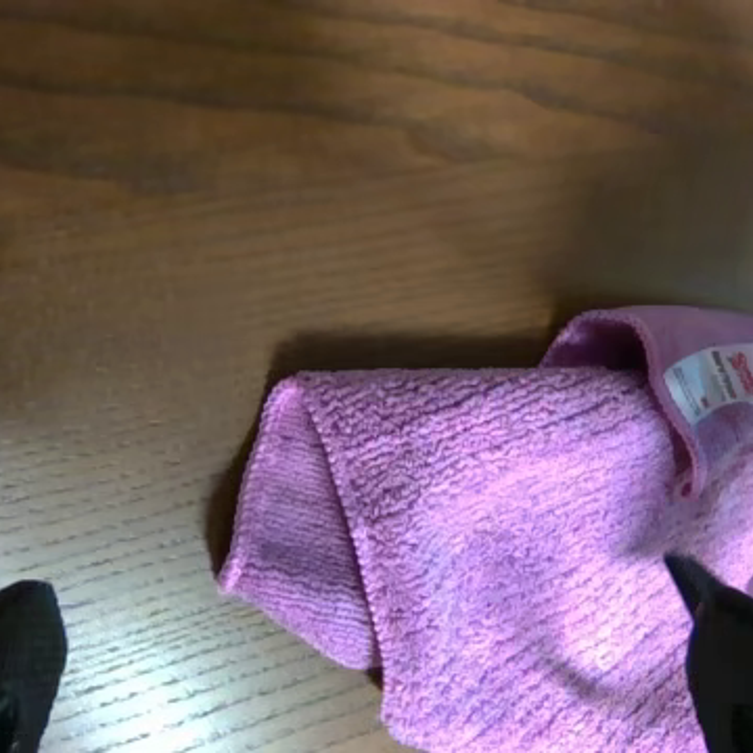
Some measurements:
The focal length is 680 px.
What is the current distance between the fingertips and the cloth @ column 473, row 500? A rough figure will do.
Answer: Around 10 centimeters
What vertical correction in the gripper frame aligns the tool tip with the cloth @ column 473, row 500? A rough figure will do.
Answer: Down 4 centimeters
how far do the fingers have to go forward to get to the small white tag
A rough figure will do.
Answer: Around 13 centimeters
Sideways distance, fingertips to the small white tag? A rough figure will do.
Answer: Right 11 centimeters
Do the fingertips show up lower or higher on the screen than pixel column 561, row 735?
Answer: Higher
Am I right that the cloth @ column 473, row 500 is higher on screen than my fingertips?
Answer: Yes
